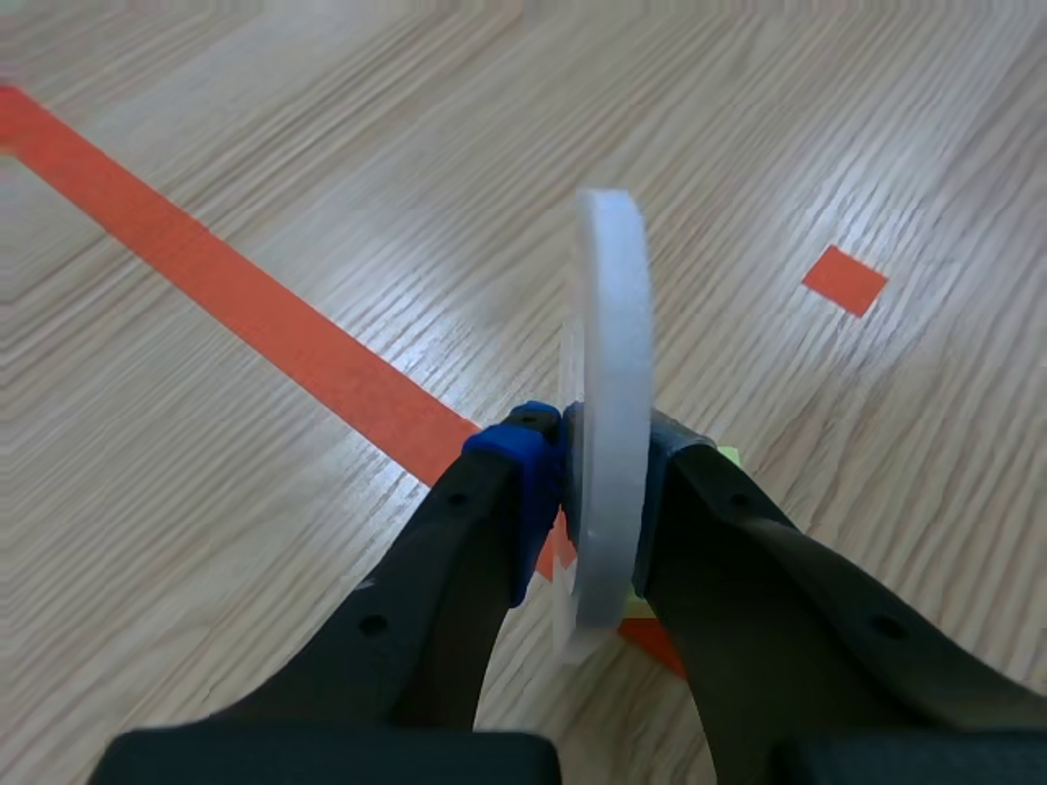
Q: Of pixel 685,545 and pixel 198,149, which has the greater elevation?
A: pixel 685,545
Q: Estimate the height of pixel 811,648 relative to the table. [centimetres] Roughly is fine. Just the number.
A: 6
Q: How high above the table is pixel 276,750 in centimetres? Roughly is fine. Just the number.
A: 9
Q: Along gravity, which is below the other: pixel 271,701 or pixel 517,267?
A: pixel 517,267
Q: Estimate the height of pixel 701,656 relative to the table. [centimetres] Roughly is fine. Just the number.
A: 3
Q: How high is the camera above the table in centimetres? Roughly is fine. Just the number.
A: 15
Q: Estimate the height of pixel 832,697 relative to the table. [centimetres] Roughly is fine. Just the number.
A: 6
